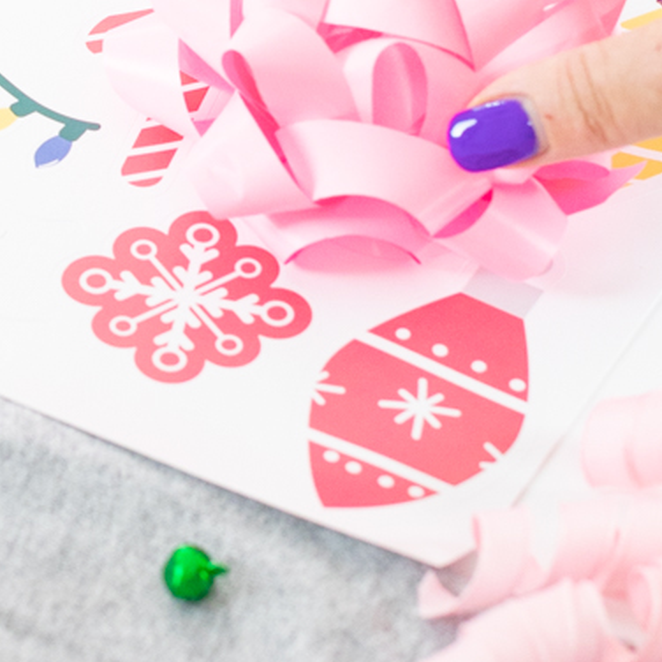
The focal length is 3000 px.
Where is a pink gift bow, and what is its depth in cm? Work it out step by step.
Position in the image: (367, 62)
Endpoints: (117, 34), (618, 176)
Size in pixels = √((618 - 117)² + (176 - 34)²) = 521 px
True size ≈ 11.4 cm
Depth = focal length × true size / size in pixels = 3000 × 11.4 / 521 = 65.6 cm
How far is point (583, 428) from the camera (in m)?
0.62
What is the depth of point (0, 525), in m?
0.61
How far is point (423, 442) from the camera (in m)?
0.62
